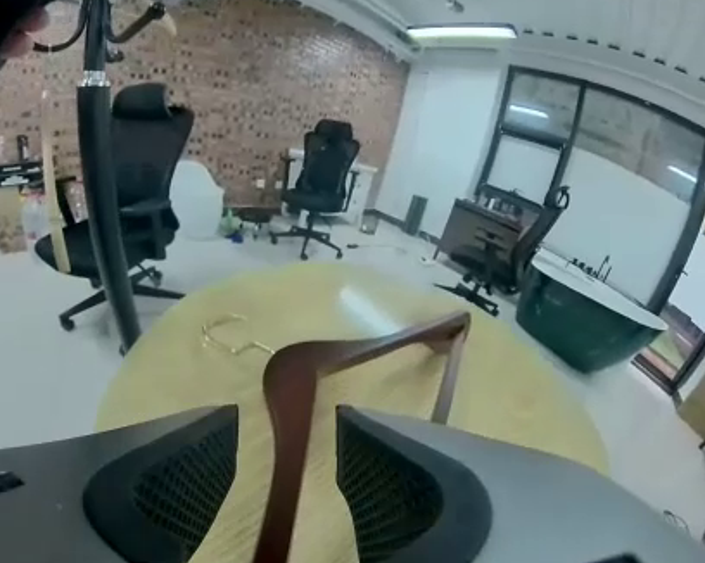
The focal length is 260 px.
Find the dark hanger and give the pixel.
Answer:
[381,346]

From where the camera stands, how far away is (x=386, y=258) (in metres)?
3.308

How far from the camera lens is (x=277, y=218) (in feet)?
11.554

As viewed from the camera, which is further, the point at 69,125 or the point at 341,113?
the point at 341,113

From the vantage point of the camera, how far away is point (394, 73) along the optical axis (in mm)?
3972

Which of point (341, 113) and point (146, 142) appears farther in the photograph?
point (341, 113)

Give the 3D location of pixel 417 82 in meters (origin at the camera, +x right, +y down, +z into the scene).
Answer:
(1.305, -3.460, 4.111)

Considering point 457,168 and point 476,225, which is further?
point 457,168

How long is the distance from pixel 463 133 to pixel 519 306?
276.7cm

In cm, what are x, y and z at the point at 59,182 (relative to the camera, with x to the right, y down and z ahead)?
(-133.7, -49.6, 71.0)

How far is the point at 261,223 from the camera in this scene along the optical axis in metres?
3.066

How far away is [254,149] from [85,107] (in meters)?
3.271

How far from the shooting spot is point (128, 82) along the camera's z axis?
1.610 metres

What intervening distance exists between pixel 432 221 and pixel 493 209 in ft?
4.311

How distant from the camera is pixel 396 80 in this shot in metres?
4.067

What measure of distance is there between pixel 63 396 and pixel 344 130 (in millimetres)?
3212

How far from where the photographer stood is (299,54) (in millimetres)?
2750

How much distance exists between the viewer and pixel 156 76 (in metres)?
1.781
